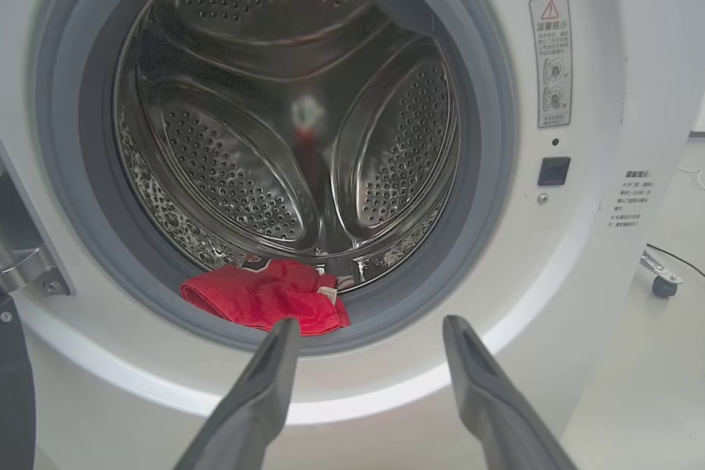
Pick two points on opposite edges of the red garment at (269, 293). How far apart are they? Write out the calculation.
Actual size ≈ 13.3 cm
Edge pixels: (185, 283), (342, 303)
Apparent size = √((342 − 185)² + (303 − 283)²) = 158 px
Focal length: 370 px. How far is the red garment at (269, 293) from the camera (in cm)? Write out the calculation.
Depth = focal length × actual size / apparent size = 370 × 13.3 / 158 = 31.1 cm
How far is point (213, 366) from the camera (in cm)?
32.5
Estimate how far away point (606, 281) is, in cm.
29.5
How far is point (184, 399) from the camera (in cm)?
32.7
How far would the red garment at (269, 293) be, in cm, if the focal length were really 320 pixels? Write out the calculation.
Depth = focal length × actual size / apparent size = 320 × 13.3 / 158 = 26.9 cm
